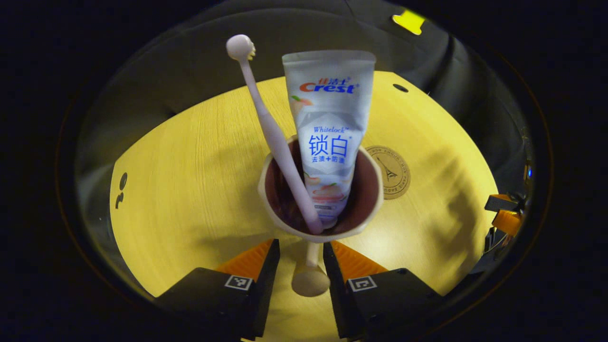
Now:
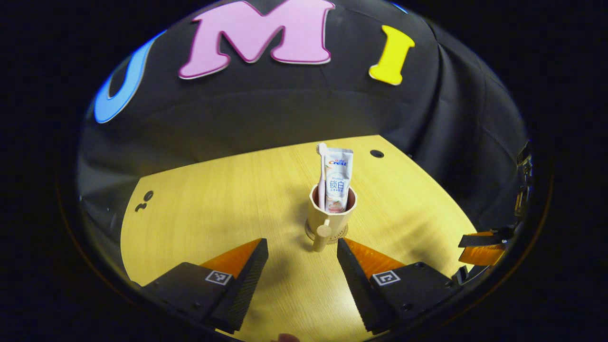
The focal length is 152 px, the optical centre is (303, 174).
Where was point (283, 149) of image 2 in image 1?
hidden
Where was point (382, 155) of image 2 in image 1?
[405, 89]
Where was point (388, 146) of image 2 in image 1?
[406, 83]
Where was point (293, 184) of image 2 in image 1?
hidden
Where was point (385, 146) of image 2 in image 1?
[404, 83]
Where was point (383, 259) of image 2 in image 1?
on the gripper
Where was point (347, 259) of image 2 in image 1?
on the gripper
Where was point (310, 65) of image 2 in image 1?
out of view
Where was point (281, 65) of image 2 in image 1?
out of view
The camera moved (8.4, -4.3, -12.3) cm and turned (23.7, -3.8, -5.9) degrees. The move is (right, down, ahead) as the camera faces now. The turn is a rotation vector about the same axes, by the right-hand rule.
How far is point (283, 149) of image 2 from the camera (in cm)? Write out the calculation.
Same point in image 1: hidden, so can't triangulate
Estimated depth ≈ 52.2 cm
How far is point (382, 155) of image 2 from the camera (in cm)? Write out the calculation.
Same point in image 1: (405, 89)
Lens distortion: too large to triangulate
Estimated depth ≈ 52.0 cm
